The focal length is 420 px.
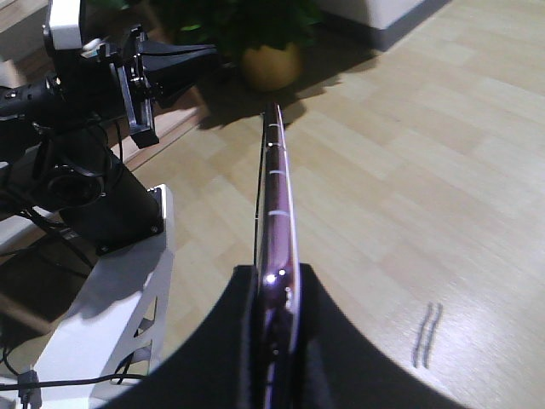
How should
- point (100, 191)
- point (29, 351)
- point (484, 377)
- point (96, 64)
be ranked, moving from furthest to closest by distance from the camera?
point (29, 351), point (484, 377), point (100, 191), point (96, 64)

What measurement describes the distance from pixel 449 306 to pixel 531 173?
52.5 centimetres

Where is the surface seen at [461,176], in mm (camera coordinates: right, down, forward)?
(618, -49, 1394)

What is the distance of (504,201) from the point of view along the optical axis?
129.4cm

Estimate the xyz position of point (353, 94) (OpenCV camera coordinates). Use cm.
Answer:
(34.3, -41.7, 179.9)

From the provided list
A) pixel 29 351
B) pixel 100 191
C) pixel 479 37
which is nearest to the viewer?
pixel 100 191

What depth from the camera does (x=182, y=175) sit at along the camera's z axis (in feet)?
5.923

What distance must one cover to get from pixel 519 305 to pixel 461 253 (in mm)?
199

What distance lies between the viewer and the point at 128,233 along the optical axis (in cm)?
52.1

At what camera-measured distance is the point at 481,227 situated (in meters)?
1.265

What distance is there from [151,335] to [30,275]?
55.37 inches

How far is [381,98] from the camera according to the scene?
1.732 m

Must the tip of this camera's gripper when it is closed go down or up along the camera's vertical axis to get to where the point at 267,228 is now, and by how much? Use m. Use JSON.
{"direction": "up", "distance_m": 0.020}

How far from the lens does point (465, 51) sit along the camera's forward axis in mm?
1761

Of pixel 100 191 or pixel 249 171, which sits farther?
pixel 249 171

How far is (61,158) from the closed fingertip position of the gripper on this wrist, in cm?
35.2

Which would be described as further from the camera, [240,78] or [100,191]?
[240,78]

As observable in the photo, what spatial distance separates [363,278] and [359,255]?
0.258 ft

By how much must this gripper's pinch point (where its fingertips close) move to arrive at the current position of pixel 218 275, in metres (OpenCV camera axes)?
(-0.188, 0.257, 1.312)

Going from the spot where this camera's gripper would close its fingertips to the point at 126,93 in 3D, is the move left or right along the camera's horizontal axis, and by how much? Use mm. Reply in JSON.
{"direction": "left", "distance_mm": 135}

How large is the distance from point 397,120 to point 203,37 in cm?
78.8

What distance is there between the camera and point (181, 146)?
1923 mm

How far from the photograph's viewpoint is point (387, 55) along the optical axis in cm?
189.0

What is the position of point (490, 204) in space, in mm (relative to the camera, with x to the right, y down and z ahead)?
(665, 41, 1302)

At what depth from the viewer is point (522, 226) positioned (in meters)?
1.232

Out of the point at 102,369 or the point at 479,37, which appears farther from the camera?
the point at 479,37

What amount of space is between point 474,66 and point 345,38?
631mm
